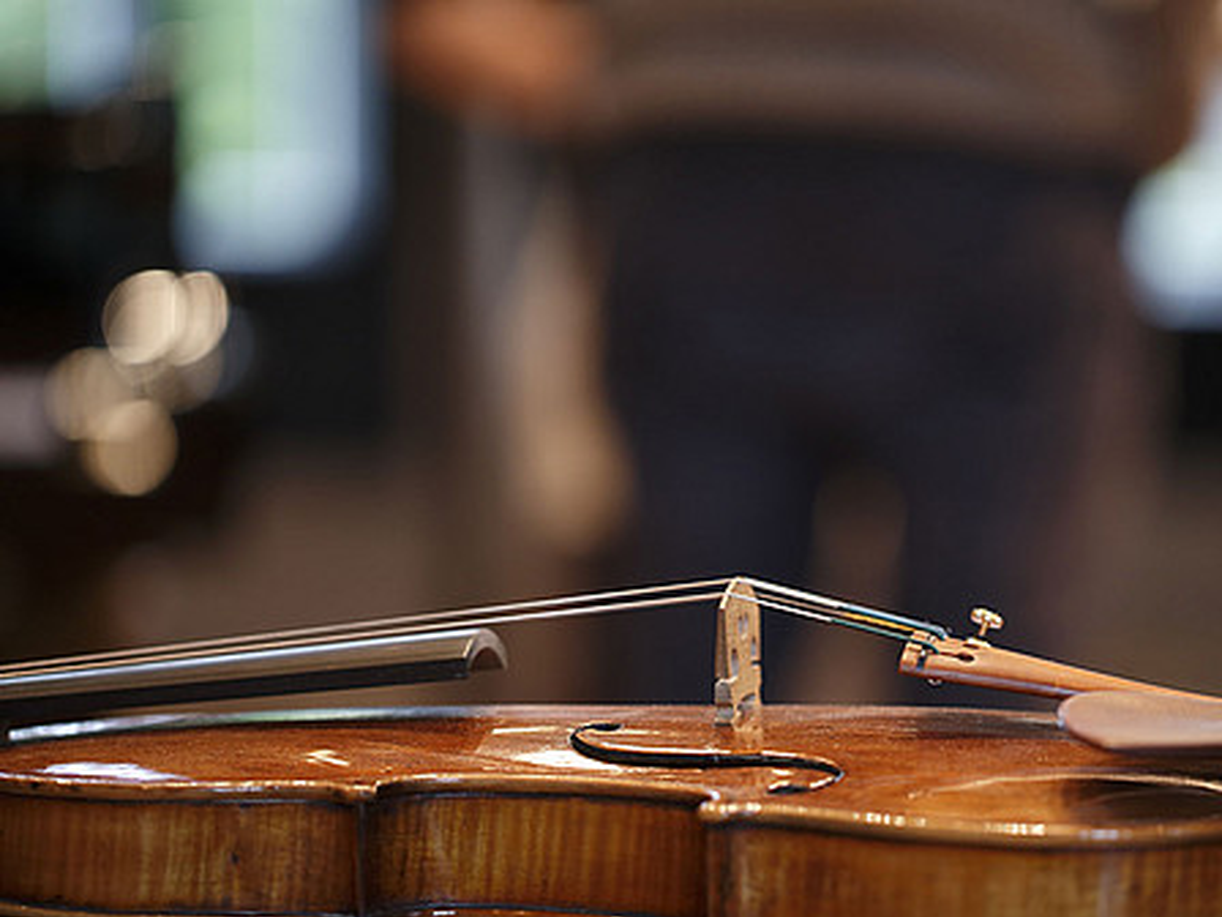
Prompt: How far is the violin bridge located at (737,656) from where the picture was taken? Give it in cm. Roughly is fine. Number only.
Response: 73

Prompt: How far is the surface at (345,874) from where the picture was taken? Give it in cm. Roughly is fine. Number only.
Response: 66

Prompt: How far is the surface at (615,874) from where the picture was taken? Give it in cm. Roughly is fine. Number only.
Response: 65

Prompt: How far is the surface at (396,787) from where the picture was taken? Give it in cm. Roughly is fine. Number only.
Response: 66

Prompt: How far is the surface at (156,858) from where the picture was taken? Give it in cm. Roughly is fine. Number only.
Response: 66

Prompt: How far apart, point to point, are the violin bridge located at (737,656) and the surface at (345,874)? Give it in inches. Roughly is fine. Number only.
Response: 5

